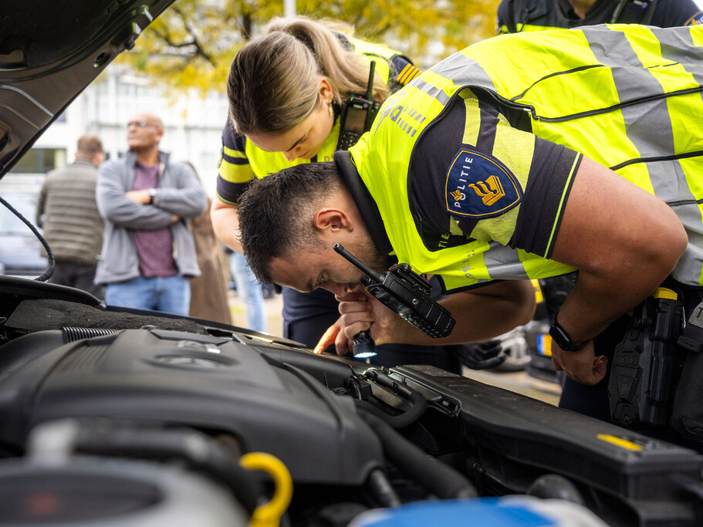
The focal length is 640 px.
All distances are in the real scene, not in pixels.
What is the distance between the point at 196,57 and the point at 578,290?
21.1 ft

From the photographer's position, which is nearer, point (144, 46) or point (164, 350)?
point (164, 350)

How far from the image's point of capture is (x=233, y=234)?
2.48 meters

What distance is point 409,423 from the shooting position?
1130 mm

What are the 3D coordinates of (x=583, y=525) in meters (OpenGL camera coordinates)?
(0.23, -0.26, -0.65)

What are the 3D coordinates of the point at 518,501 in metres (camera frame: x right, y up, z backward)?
(0.18, -0.25, -0.69)

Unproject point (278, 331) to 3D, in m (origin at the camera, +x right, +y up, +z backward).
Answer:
(-0.74, -0.70, -6.58)

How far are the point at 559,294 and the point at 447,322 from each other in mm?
1646

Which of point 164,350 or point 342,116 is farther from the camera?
point 342,116

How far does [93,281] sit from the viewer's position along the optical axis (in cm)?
426

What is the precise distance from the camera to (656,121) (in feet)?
4.41

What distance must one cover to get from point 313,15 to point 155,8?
96 cm

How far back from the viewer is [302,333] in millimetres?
2403

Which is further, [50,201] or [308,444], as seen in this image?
[50,201]

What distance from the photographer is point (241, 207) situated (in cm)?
170

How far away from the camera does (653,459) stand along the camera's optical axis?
2.72 feet

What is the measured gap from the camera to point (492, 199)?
1195mm

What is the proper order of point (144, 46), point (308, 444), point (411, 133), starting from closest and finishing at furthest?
point (308, 444), point (411, 133), point (144, 46)

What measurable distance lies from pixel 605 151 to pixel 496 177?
294 millimetres

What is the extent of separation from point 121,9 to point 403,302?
1.03m

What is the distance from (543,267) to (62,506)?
107cm

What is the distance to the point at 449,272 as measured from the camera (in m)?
1.42

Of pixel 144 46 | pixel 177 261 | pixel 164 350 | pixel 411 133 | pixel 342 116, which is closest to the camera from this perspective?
pixel 164 350
